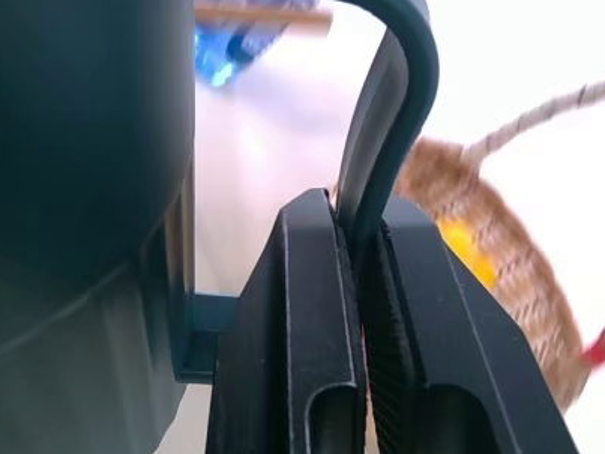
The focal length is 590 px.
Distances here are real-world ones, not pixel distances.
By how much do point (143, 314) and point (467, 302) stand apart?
1.79 inches

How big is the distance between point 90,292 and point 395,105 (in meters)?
0.043

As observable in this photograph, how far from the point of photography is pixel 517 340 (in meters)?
0.066

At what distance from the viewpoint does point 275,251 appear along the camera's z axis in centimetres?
7.8

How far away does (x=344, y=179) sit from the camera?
3.13 inches

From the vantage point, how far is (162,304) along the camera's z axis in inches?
3.58

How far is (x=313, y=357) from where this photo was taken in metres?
0.061

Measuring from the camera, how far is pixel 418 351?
0.063 m

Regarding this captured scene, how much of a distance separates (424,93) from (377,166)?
11 millimetres

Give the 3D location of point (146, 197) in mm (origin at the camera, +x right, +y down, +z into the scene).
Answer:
(-19, -4, 72)

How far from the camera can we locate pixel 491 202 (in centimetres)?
38.0

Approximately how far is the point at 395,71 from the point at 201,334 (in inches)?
2.59

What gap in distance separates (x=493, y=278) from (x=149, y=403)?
0.296 m

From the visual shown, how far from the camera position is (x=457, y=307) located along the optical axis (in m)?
0.068

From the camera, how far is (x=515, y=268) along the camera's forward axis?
0.364 meters

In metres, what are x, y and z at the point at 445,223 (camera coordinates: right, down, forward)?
(0.089, -0.003, 0.378)

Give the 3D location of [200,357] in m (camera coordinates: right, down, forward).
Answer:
(-0.019, 0.024, 0.109)
